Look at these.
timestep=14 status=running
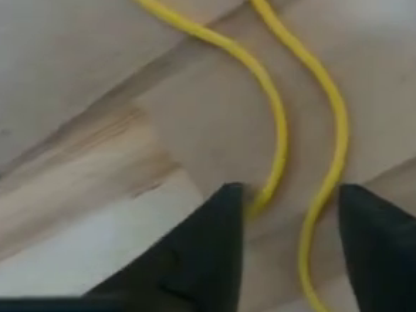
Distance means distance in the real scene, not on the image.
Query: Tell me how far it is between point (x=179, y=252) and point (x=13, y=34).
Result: approx. 1.8 inches
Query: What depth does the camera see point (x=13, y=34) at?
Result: approx. 3.2 inches
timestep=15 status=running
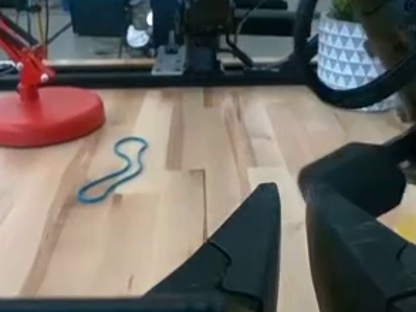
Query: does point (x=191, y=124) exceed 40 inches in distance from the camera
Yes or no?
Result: no
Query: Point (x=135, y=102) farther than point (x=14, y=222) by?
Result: approx. 8.5 inches
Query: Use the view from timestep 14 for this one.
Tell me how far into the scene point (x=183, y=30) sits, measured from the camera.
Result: approx. 3.1 inches
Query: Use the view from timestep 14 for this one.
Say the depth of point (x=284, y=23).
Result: approx. 3.0 inches
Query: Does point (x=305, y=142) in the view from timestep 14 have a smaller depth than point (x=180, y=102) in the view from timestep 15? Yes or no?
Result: yes
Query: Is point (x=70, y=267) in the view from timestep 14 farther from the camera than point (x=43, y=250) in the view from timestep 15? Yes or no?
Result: no
